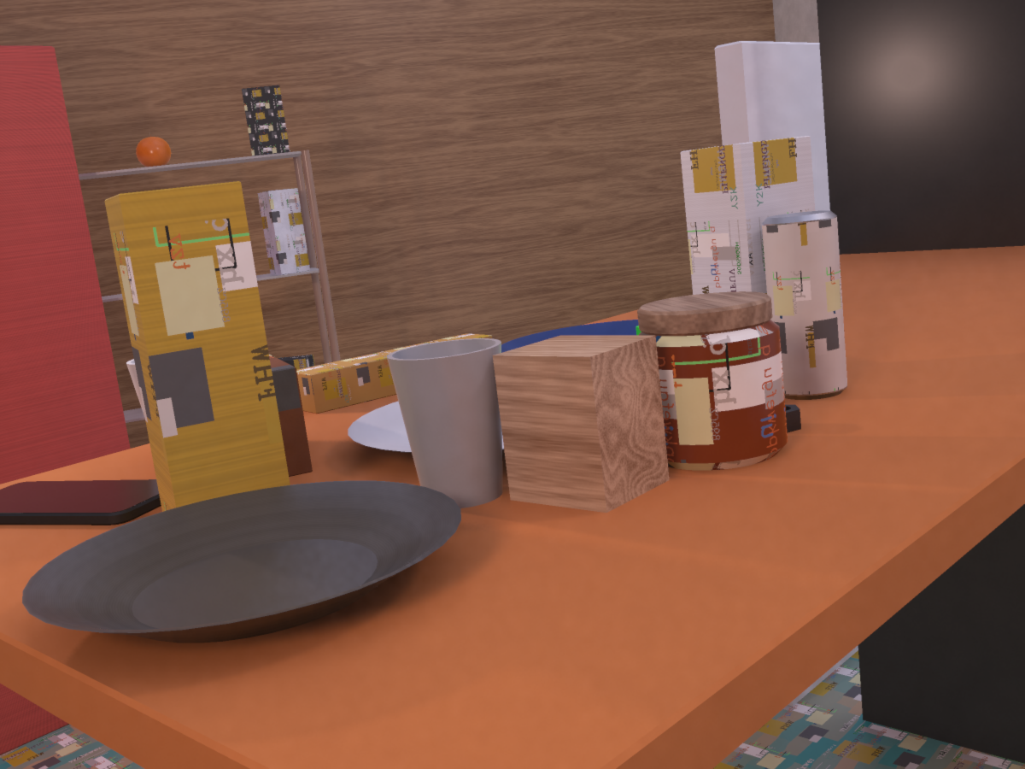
- what depth is the can near column 806, row 302 at
- 76.5 centimetres.
- Are the camera and the cup near column 452, row 416 separated by more than 20 centimetres?
- Yep.
- How far off is point column 651, row 450 from the cup near column 452, row 416?
- 11.5 centimetres.
- How much more distant from the viewpoint is point column 296, row 363 than point column 428, row 501?
- 218.0 centimetres.
- Range to the jar near column 718, row 378?
- 61.6 centimetres.
- How far is the plate near column 243, row 561 from me, looking through this camera?
- 55.7 centimetres.
